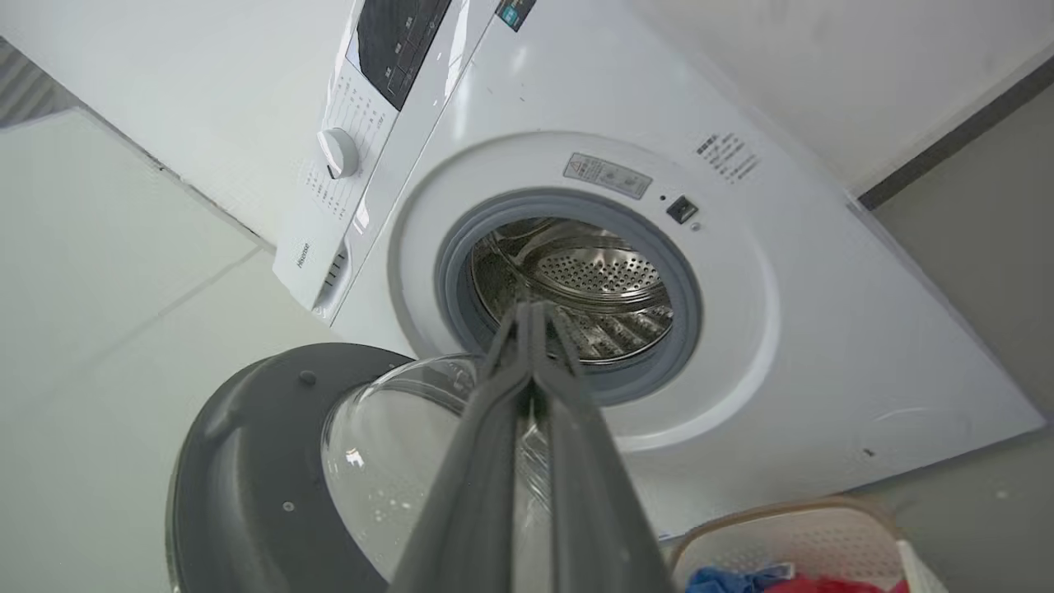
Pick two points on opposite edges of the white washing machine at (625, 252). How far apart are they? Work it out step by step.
Physical size ≈ 83.6 cm
Edge pixels: (333, 72), (954, 455)
Size in the image = √((954 - 333)² + (455 - 72)²) = 730 px
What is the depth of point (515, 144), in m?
0.406
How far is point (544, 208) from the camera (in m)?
0.442
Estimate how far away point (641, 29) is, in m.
0.309
